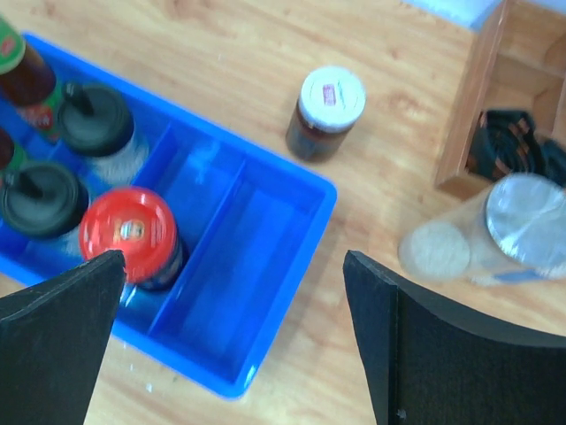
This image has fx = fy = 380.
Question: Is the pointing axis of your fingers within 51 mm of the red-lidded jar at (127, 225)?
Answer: No.

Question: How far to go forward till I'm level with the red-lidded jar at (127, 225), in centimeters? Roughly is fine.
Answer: 8 cm.

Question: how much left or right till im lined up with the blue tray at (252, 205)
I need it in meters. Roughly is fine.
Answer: Right by 0.01 m.

